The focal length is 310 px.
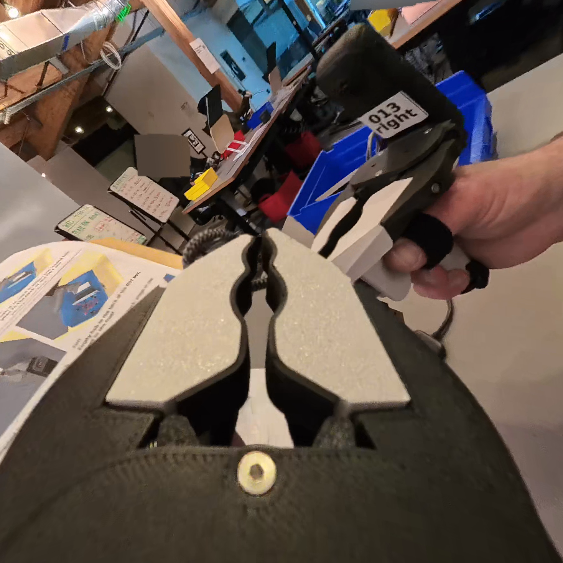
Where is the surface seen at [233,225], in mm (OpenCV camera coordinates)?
(-572, -668, 3465)

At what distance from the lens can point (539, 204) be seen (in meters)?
0.197

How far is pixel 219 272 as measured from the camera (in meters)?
0.098

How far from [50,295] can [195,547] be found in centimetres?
42.3

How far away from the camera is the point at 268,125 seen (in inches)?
105.91

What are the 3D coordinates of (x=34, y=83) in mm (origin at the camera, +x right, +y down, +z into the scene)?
(-3658, -2948, 4054)

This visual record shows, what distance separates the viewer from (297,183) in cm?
296.8

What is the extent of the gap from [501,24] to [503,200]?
282.5cm

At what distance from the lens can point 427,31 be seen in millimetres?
1375

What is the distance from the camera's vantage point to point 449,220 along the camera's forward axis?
18.8 cm

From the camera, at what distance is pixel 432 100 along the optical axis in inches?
8.13

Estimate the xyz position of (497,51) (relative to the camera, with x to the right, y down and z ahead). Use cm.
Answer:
(148.5, -162.2, 215.0)

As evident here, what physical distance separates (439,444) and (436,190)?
0.152 meters

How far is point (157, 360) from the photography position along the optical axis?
71 millimetres

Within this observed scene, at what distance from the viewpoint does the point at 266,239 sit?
117mm

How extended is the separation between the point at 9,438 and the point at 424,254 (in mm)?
379

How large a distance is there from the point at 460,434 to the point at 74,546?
0.065m

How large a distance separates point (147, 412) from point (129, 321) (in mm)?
28
